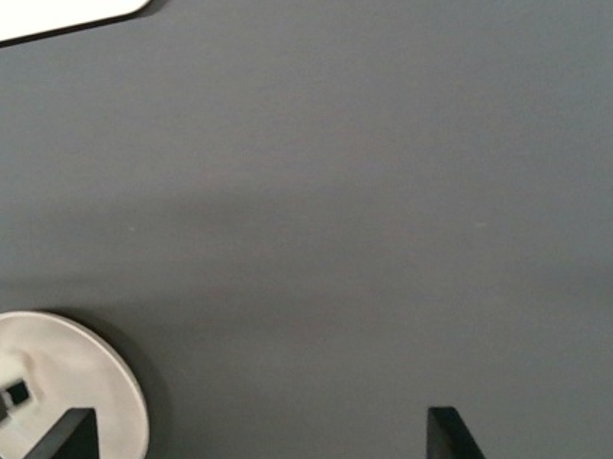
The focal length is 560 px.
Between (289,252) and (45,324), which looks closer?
(289,252)

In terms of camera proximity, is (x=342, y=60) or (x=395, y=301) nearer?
(x=342, y=60)

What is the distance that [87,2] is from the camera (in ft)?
1.358

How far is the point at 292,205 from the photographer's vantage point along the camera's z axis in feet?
1.445

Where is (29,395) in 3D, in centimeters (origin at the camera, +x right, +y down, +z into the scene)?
(-27.1, 16.3, 53.8)

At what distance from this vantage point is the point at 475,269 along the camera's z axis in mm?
430

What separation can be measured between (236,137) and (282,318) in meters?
0.157

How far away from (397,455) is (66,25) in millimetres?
450

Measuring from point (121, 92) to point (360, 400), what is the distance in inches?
12.75

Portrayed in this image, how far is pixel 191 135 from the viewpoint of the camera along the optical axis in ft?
1.433

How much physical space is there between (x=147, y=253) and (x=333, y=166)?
0.179m

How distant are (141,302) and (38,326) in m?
0.108

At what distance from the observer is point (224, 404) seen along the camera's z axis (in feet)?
1.696

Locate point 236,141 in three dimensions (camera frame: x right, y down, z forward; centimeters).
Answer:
(-5.5, -6.8, 43.2)

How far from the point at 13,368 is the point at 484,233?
0.459m

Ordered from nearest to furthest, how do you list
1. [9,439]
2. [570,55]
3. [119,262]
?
[570,55]
[119,262]
[9,439]

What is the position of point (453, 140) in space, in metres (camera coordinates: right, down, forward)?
(0.104, -0.063, 0.402)

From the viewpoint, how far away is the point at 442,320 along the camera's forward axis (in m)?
0.449

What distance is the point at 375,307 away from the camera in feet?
1.495

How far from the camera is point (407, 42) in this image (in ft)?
1.267

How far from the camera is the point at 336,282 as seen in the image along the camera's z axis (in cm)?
45.5

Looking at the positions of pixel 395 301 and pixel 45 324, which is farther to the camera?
pixel 45 324

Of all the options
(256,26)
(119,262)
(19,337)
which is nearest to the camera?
(256,26)
